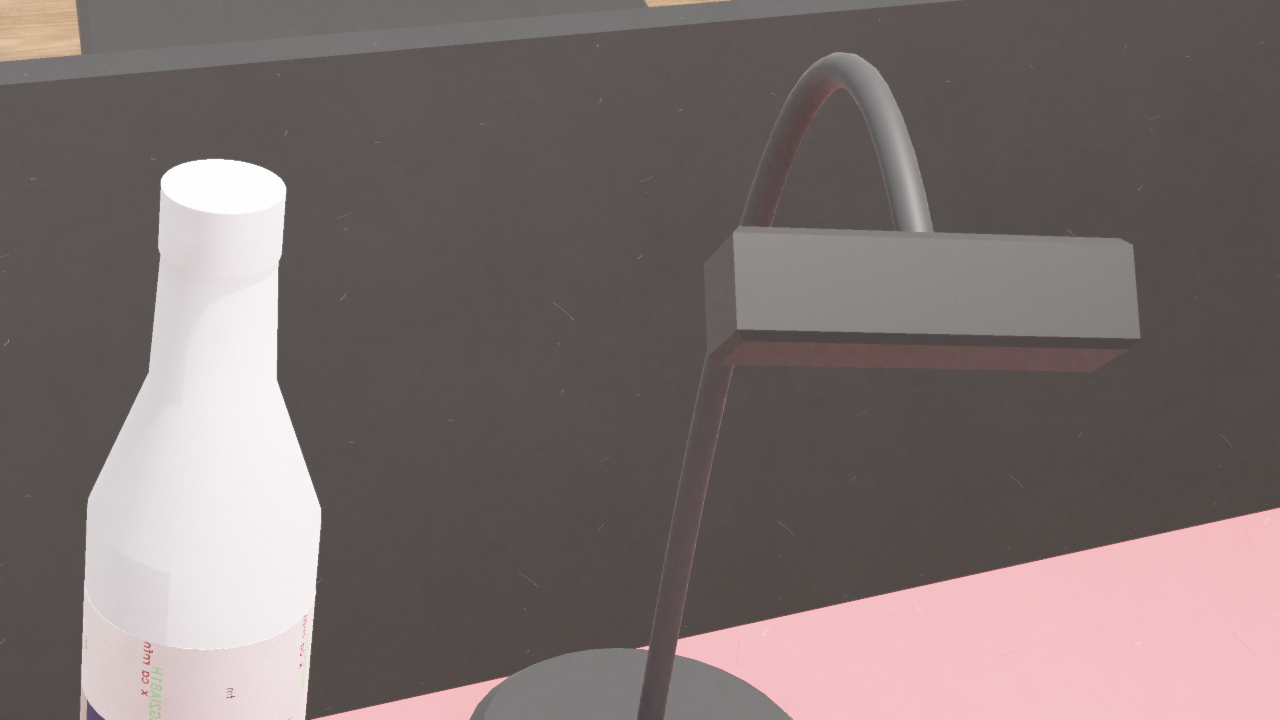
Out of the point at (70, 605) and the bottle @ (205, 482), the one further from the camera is the point at (70, 605).
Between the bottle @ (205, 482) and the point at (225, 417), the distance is 17 mm.
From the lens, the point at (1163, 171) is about 1247 mm away.
